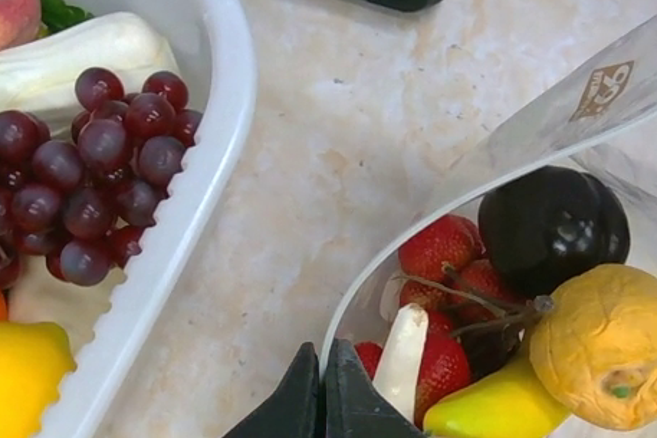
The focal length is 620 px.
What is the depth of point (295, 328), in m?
0.370
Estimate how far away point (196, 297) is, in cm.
37.2
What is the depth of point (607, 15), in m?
0.429
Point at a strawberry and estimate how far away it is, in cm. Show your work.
Pixel: (446, 244)
Endpoints: (408, 273), (469, 228)
Size in pixels = √((469 - 408)² + (273 - 228)²) = 76 px
True size ≈ 3.6 cm
Depth = focal length × true size / size in pixels = 620 × 3.6 / 76 = 29.4 cm
